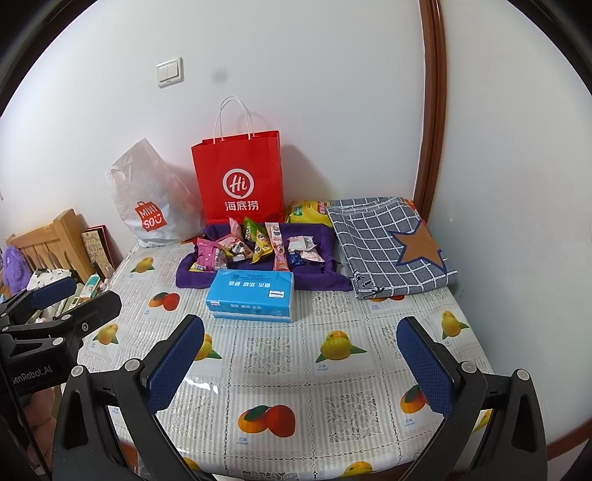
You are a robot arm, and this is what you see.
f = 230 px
<question>Tell me the distance from the camera to pixel x=417, y=197. Give it in cm. Return JSON.</question>
<answer>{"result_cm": 70}</answer>
<question>Is pixel x=339, y=277 more remote from the camera than pixel x=172, y=124? Return JSON.</question>
<answer>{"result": false}</answer>
<question>Report the depth value at pixel x=383, y=199. Give it in cm. Return JSON.</question>
<answer>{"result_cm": 65}</answer>
<question>Determine the distance from pixel x=333, y=372 to pixel x=339, y=277. Give it in cm. Return JSON.</question>
<answer>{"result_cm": 20}</answer>
